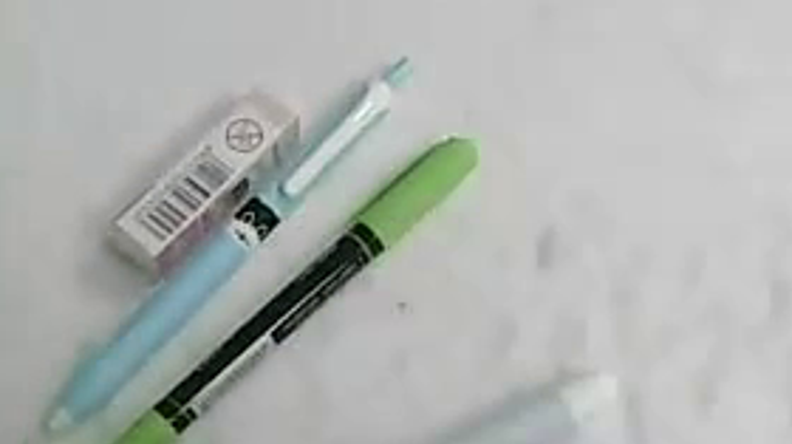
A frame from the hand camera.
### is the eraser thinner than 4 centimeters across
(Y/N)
Y

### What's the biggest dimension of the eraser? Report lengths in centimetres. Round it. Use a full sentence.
Along its longest axis, the eraser measures 6 centimeters.

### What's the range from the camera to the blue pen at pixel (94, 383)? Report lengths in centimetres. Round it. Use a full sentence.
The blue pen at pixel (94, 383) lies at roughly 33 centimeters from the camera.

